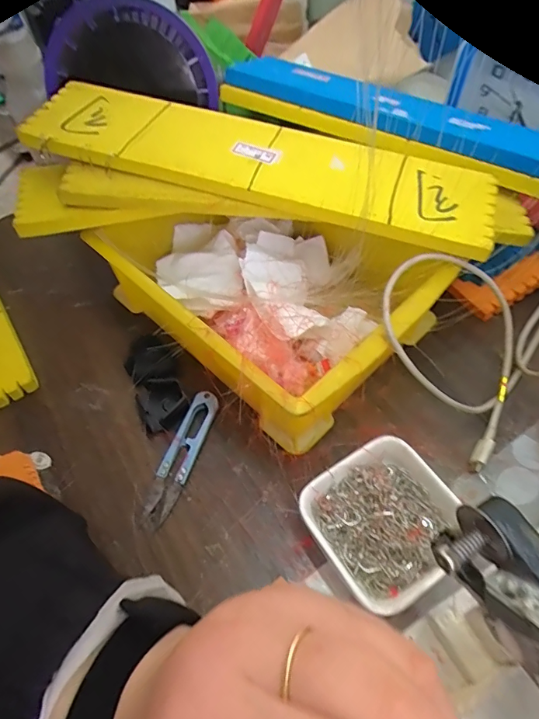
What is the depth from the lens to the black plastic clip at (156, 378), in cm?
35.1
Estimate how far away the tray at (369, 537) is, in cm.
27.9
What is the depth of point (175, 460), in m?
0.320
